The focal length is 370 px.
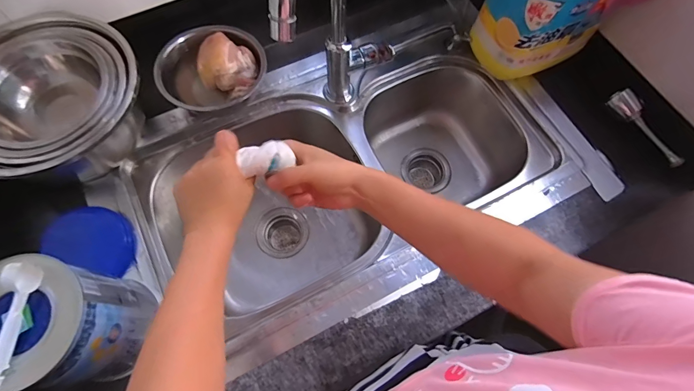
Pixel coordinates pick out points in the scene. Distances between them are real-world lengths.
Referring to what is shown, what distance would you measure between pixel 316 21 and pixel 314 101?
0.603 ft

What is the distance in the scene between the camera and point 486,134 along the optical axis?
2.635ft

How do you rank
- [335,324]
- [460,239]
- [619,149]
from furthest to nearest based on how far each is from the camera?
[619,149] → [335,324] → [460,239]

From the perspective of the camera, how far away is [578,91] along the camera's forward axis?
30.31 inches

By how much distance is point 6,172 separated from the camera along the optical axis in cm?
49.0

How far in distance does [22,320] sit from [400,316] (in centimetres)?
43.4

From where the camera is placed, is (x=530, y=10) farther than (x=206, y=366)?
Yes

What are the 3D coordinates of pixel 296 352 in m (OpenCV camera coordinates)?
(-0.069, 0.219, 0.519)

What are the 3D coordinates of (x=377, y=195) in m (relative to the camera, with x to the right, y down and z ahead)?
(0.036, 0.001, 0.425)

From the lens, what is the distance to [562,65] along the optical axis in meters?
0.774

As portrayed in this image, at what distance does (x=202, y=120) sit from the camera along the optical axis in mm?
651

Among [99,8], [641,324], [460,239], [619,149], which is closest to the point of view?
[641,324]

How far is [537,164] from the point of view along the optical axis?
692 mm

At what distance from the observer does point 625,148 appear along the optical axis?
723 millimetres

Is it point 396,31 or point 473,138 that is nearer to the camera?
point 396,31

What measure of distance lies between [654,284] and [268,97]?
0.603 meters

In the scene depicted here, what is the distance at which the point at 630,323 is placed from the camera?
0.777 feet

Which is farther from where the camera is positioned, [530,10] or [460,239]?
[530,10]

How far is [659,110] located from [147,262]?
86.6 centimetres

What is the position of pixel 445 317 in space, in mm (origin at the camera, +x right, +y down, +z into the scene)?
(144, 179, 543)

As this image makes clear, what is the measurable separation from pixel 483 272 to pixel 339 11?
39.5 centimetres

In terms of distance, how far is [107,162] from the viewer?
60.0 centimetres

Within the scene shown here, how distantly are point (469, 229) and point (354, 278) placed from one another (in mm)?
232
